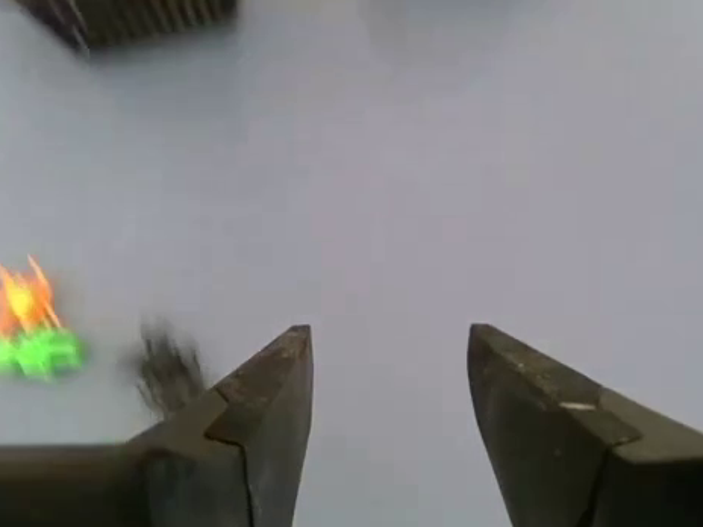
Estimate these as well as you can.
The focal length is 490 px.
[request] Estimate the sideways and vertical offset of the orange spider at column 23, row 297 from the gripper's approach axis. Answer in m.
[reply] 0.144 m left, then 0.027 m down
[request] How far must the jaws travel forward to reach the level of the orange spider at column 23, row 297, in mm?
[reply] ~91 mm
